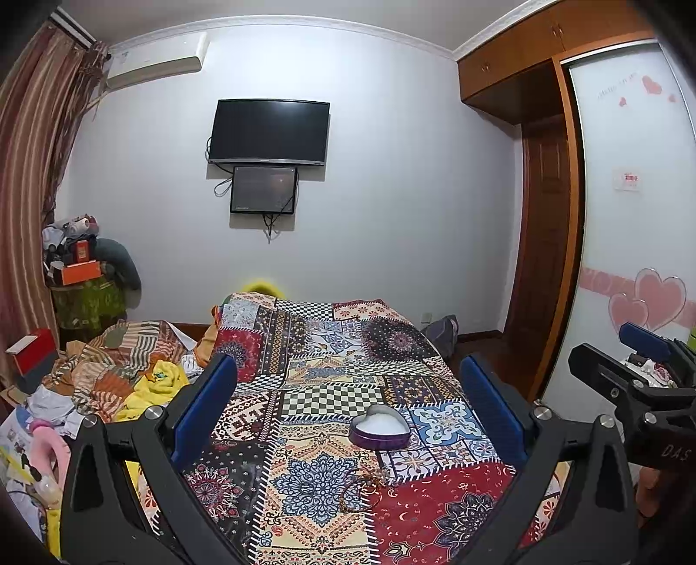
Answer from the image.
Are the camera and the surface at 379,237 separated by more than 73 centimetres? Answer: yes
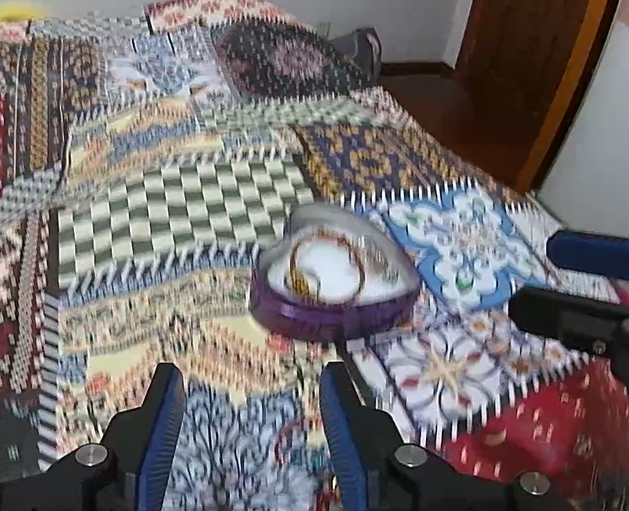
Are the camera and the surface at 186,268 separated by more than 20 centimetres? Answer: yes
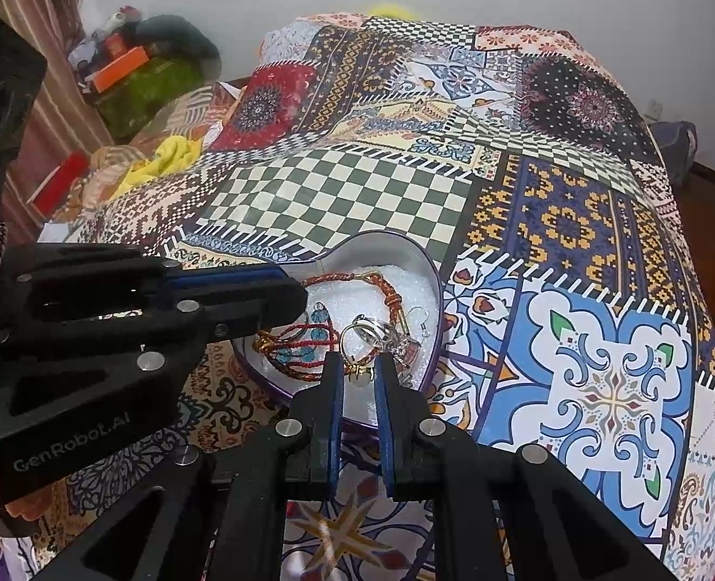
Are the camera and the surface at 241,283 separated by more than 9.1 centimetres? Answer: yes
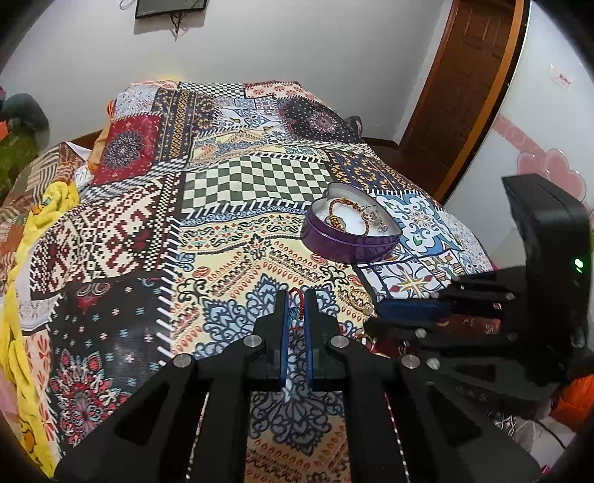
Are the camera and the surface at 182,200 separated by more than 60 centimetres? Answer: no
